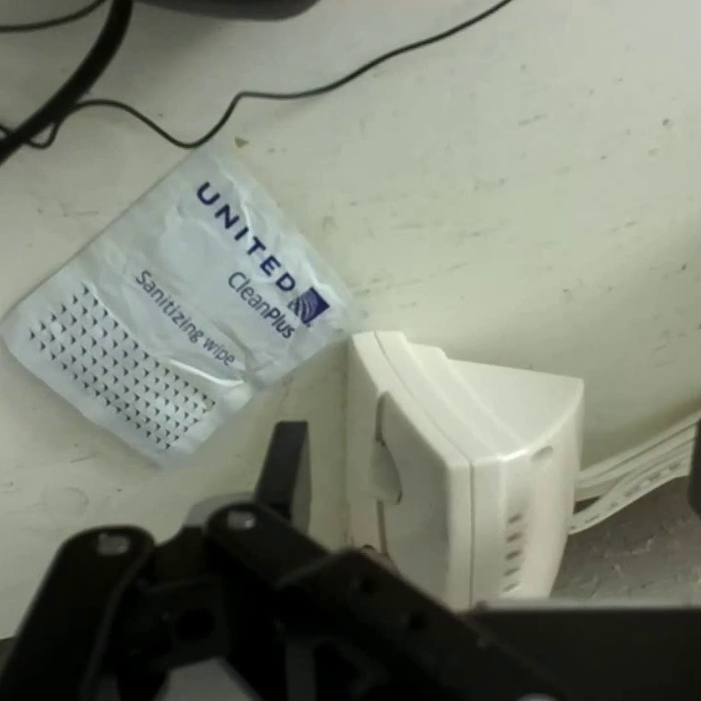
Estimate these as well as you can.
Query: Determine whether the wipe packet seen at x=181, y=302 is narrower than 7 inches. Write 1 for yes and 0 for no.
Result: 1
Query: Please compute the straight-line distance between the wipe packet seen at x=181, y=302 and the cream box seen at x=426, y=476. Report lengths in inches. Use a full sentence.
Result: The wipe packet seen at x=181, y=302 and the cream box seen at x=426, y=476 are 3.1 inches apart.
